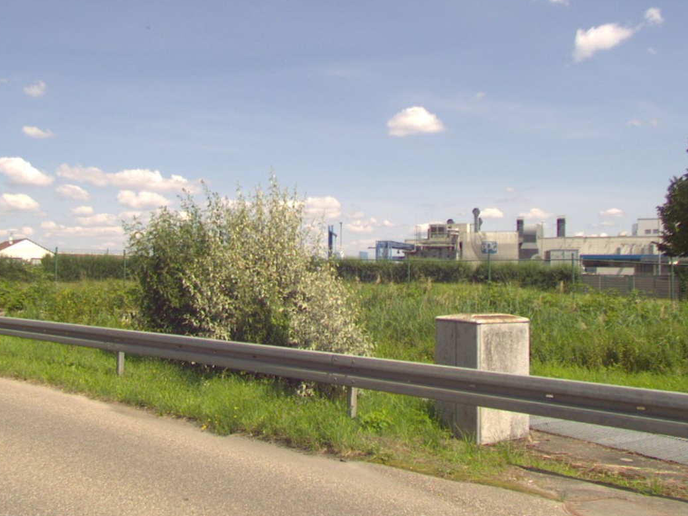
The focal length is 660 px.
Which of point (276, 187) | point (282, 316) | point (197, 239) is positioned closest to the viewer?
point (282, 316)

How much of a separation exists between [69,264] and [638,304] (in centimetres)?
3302

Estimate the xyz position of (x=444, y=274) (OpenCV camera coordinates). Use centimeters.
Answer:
(596, 97, 4113)

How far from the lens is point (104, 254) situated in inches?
1715

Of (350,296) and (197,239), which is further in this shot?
(197,239)

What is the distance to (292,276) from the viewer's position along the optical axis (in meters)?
8.72

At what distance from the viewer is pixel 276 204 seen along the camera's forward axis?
9.41 metres

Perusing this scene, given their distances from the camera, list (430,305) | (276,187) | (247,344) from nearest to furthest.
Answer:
1. (247,344)
2. (276,187)
3. (430,305)

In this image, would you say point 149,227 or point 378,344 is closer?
point 378,344

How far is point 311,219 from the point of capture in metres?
9.38

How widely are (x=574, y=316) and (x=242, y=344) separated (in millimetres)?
15268

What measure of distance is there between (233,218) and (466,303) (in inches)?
618

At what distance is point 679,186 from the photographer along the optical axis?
43612 mm

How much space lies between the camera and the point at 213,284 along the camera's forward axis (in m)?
9.00

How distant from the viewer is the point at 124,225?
33.2 feet

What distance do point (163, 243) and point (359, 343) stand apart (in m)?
4.46

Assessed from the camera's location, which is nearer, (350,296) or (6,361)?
(350,296)

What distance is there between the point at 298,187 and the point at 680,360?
1052 centimetres

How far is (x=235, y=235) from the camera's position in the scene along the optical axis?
31.9ft

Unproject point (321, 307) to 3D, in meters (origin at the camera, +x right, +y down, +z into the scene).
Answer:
(-0.32, 0.62, 8.65)

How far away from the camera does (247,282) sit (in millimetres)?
8464

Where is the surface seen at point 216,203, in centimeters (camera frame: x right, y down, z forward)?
(-193, -79, 975)

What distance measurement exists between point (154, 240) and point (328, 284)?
3017 mm
